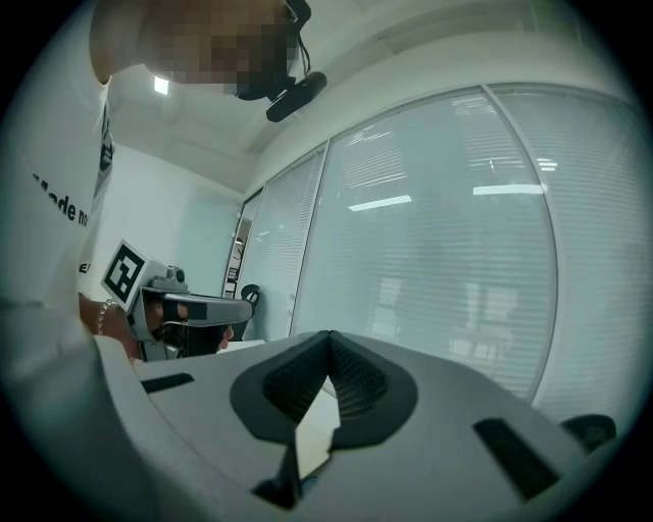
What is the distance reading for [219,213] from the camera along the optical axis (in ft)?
6.643

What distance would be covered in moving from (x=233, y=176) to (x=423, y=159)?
2.683 m

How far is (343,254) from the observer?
27.32 inches

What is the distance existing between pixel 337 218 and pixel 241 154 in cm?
260.5

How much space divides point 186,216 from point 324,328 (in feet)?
7.840

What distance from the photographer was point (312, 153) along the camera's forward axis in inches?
42.83

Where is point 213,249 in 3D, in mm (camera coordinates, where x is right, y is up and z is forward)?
(-1700, 150, 2010)

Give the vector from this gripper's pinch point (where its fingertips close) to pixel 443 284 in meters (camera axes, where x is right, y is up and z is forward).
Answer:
(0.359, -0.025, 0.300)

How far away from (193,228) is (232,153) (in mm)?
1401

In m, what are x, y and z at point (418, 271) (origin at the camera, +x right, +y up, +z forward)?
(0.299, -0.041, 0.467)

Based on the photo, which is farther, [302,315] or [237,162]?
[237,162]

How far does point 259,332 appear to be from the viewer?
1033 millimetres

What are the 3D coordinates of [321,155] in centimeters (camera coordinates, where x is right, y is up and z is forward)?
(-4.3, 75.2, 99.9)

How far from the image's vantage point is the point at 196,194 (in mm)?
1744

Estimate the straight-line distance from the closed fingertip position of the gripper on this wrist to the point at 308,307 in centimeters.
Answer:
69.2

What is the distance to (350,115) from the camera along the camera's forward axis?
2.888 ft

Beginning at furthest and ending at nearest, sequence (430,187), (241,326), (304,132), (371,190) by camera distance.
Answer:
1. (304,132)
2. (241,326)
3. (371,190)
4. (430,187)

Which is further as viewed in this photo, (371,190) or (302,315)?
(302,315)

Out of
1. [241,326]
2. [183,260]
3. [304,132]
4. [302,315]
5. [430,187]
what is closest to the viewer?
[430,187]

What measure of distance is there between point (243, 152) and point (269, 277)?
2490 millimetres

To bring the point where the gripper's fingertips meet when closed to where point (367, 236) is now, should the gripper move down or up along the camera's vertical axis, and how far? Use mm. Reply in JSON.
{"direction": "up", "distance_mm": 150}

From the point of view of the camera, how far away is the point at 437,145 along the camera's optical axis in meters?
0.469

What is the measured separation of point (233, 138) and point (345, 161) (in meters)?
2.535

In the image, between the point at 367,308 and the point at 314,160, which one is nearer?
the point at 367,308

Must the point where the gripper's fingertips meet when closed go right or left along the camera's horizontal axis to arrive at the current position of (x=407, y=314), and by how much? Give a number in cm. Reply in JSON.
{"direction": "right", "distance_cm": 27.0}

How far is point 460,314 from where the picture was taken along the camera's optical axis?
354mm

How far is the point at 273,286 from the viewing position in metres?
1.012
